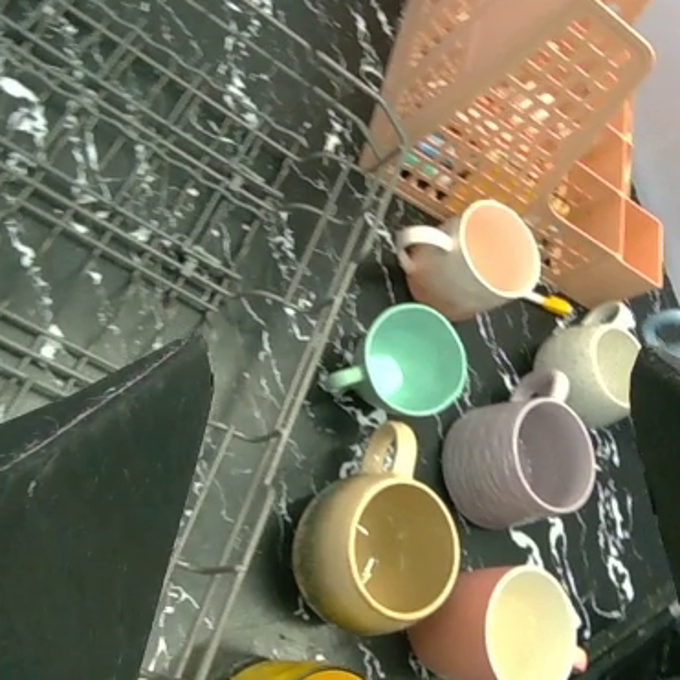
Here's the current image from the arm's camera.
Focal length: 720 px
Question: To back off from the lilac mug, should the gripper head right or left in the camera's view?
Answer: left

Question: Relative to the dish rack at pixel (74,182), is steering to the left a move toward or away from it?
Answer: toward

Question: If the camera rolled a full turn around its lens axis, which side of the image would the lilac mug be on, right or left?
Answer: right

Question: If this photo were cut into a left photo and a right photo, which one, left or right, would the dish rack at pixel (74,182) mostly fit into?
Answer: left

